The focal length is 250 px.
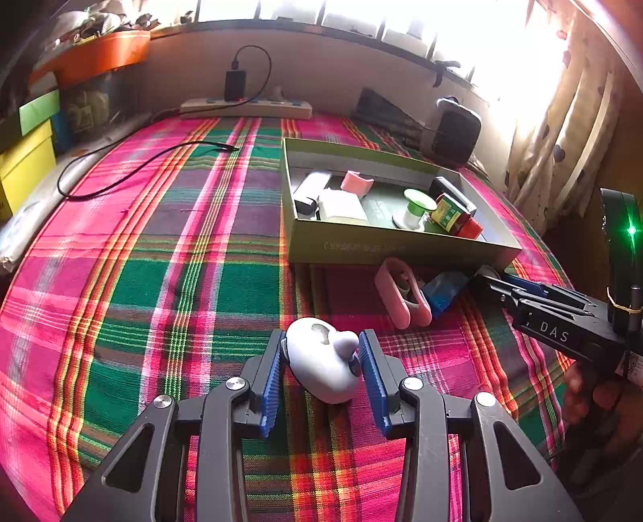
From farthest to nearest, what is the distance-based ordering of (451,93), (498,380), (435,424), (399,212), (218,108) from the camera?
(451,93)
(218,108)
(399,212)
(498,380)
(435,424)

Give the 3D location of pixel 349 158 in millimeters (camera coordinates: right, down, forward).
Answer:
(31, -128, 255)

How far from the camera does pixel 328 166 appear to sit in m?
0.257

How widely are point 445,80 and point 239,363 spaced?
2.351 ft

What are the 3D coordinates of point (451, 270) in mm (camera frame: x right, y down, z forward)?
(116, -3, 201)

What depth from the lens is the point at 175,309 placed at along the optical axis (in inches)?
4.92

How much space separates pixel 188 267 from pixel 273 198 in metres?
0.100

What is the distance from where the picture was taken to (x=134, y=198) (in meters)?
0.178

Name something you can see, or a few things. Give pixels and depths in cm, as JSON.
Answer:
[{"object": "white gadget", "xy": [324, 368], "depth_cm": 9.9}]

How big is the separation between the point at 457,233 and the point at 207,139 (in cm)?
33.3

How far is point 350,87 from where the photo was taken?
17.67 inches

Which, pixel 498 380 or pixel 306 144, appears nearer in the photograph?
pixel 498 380

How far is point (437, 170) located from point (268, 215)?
0.230 metres

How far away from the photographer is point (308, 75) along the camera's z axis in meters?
0.419

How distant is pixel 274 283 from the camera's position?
152 millimetres

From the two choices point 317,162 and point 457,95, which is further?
point 457,95

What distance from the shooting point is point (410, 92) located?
1.498ft

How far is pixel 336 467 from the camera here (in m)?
0.090
